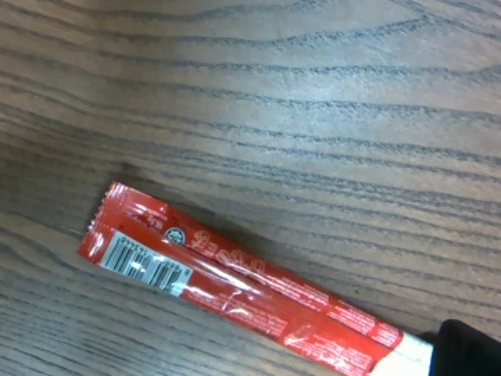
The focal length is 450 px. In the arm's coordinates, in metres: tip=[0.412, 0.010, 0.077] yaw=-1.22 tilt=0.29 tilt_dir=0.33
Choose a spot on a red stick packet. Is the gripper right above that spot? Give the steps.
Red stick packet: at (122, 246)
Spot straight below the gripper: (180, 245)
Error right in the picture ≈ -0.022 m
Error up in the picture ≈ -0.001 m
Picture right, in the arm's axes = (cos(yaw), sin(yaw)) = (cos(-1.22), sin(-1.22)) = (0.344, -0.939)
Picture up, in the arm's axes = (-sin(yaw), cos(yaw)) = (0.939, 0.344)
Move = error right × picture right + error up × picture up = -0.022 × (0.344, -0.939) + (-0.001) × (0.939, 0.344) = (-0.009, 0.020) m
Target = tip + move = (0.412, 0.010) + (-0.009, 0.020) = (0.403, 0.030) m
Length of the move = √((-0.009)² + 0.020²) = 0.022 m
Lined up (within 0.02 m)? 0.022 ≥ 0.02, so no
